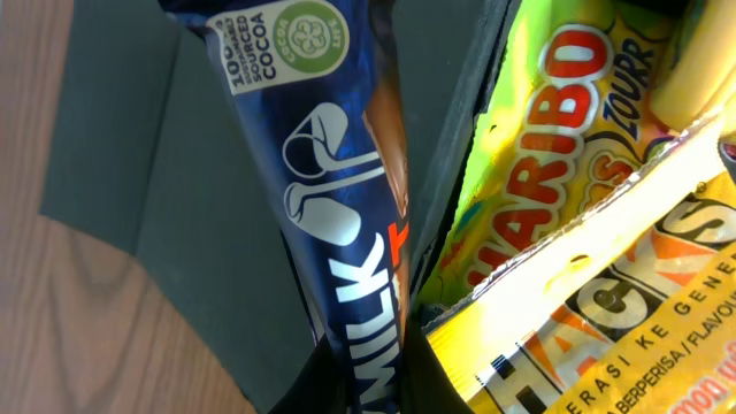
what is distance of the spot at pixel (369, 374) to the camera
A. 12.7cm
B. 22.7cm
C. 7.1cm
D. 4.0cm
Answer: C. 7.1cm
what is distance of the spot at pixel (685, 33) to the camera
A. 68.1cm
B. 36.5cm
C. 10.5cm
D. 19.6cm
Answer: C. 10.5cm
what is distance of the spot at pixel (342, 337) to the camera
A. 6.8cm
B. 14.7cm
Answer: A. 6.8cm
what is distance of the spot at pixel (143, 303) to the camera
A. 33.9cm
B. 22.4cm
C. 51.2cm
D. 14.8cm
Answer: B. 22.4cm
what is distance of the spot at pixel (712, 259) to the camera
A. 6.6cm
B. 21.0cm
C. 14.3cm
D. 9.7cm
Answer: D. 9.7cm
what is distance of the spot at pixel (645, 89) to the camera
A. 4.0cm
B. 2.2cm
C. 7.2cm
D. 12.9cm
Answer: D. 12.9cm
